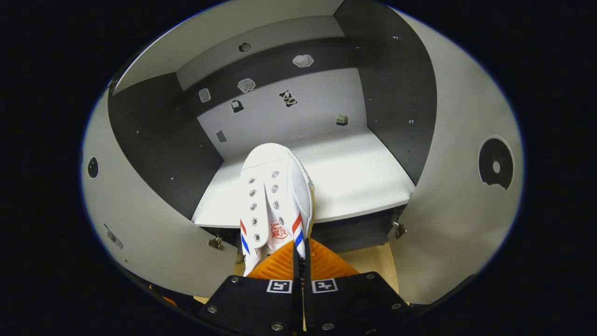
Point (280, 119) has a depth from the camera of 39.2 cm.
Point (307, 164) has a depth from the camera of 34.0 cm.
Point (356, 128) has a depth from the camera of 41.8 cm.
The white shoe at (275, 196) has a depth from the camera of 14.1 cm.
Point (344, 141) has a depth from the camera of 37.6 cm.
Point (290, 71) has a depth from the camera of 29.0 cm.
